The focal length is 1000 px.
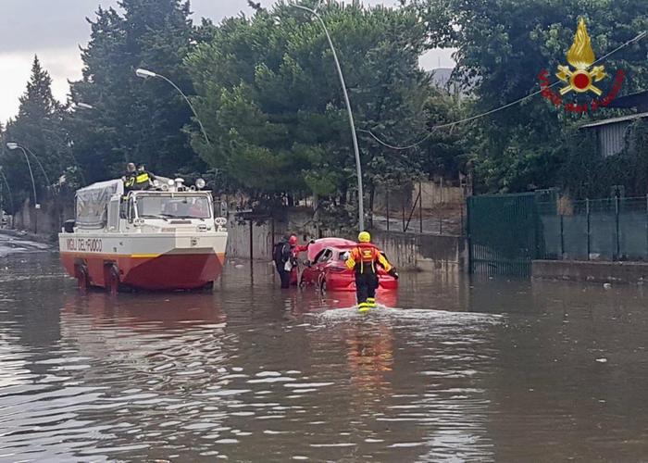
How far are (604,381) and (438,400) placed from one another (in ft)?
6.98

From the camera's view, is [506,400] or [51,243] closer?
[506,400]

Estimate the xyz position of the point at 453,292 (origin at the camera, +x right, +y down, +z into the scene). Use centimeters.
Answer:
(318, 149, 2473)

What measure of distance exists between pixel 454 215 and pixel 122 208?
14.9 m

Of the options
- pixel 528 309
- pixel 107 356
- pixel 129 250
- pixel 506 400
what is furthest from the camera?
pixel 129 250

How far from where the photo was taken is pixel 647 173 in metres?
28.5

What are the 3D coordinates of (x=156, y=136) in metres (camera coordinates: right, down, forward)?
(-9.57, -5.44, 57.56)

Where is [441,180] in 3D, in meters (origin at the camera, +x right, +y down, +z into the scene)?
(4.85, -2.13, 41.59)

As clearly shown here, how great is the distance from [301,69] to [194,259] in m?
15.2

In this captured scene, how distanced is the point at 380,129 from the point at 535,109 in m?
6.36

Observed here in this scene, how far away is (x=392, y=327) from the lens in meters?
16.4

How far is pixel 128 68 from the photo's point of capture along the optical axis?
224 ft

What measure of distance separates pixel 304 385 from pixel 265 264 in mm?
33117

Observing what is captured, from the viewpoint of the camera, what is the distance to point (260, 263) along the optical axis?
45344mm

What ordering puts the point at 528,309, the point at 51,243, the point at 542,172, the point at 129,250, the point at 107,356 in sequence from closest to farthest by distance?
1. the point at 107,356
2. the point at 528,309
3. the point at 129,250
4. the point at 542,172
5. the point at 51,243

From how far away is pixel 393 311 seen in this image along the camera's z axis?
1873 centimetres

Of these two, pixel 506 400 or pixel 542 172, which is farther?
pixel 542 172

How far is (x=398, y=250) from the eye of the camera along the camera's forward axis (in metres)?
35.8

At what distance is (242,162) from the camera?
1564 inches

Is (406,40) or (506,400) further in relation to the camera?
(406,40)

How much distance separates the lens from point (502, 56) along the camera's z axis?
1266 inches

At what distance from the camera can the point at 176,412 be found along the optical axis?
384 inches

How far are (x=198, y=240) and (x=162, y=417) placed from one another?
15125 mm
